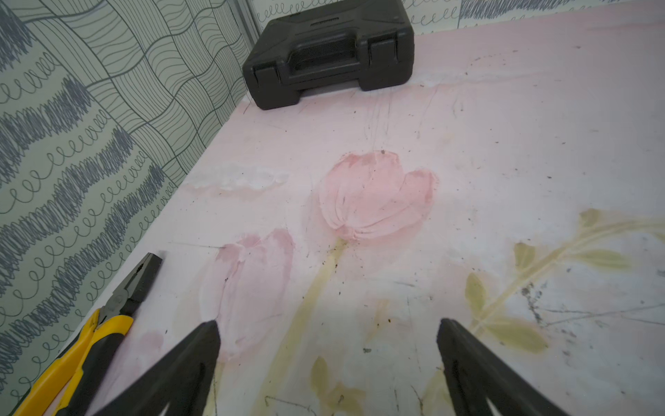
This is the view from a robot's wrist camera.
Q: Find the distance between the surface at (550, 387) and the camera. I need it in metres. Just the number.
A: 0.123
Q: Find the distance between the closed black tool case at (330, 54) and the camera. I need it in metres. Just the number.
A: 0.331
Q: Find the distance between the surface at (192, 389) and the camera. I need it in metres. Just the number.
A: 0.082
